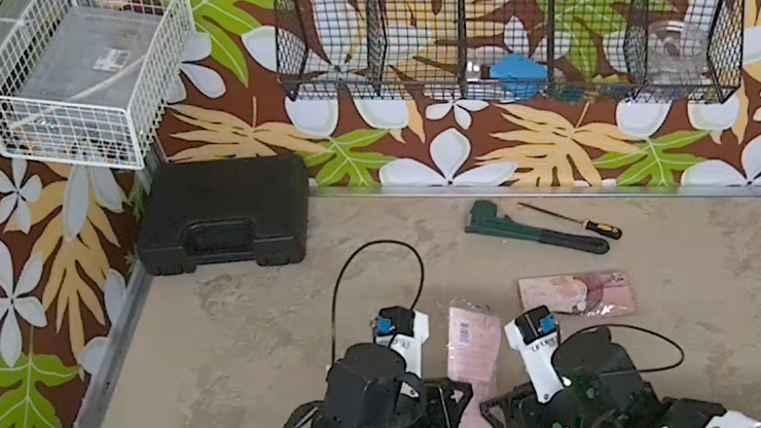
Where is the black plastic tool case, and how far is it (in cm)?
(211, 210), 119.6 cm
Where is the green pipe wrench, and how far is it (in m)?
(483, 217), 1.182 m
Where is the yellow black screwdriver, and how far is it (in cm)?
(601, 228), 117.2 cm
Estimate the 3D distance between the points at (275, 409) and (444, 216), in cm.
40.2
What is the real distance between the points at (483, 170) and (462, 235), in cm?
13.5
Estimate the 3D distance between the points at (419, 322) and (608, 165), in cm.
57.5
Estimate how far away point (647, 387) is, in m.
0.68
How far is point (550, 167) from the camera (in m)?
1.24
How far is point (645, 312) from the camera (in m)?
1.09
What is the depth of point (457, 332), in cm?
85.5
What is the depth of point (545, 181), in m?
1.27
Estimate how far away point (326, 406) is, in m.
0.66
